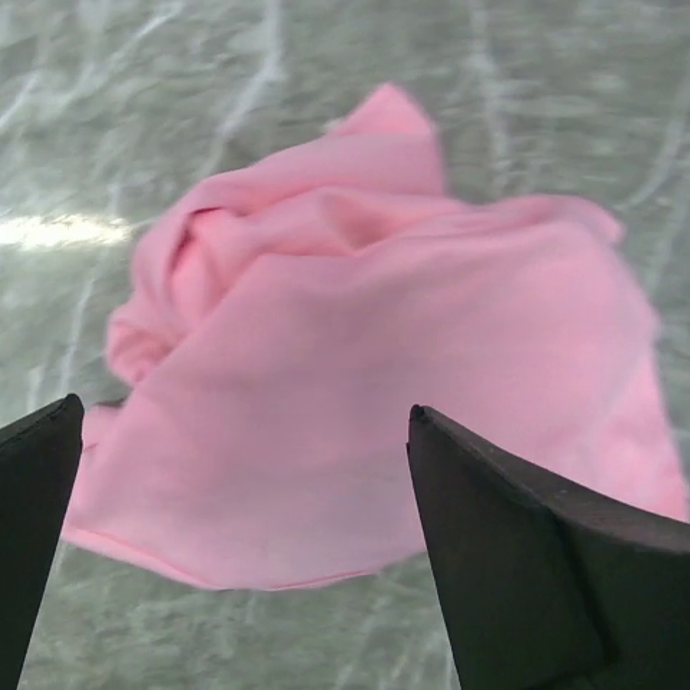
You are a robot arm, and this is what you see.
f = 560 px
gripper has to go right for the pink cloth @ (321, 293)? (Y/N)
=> Y.
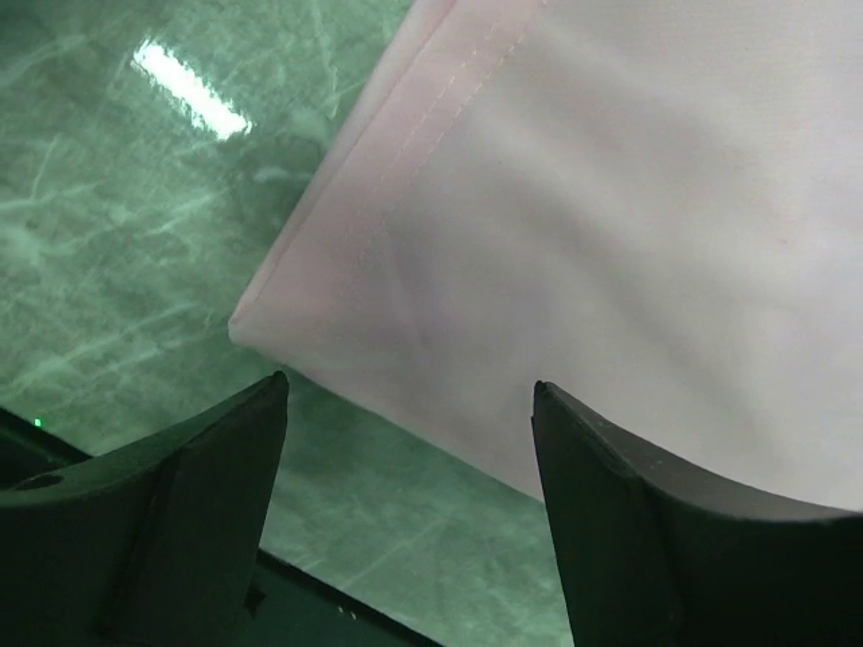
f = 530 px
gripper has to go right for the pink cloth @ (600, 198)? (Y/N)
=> Y.
